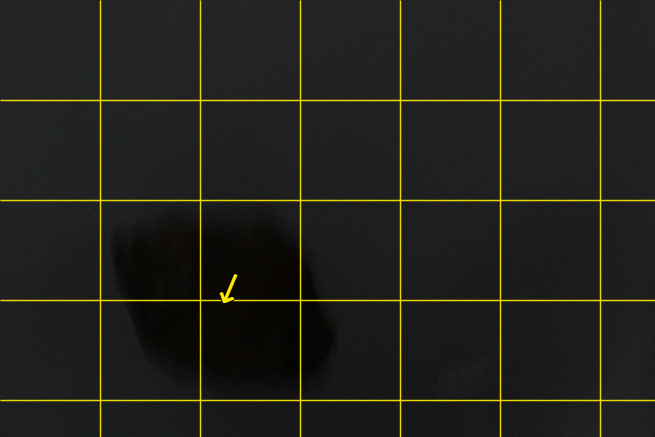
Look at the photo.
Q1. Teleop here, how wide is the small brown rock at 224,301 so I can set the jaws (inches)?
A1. 0.9 inches

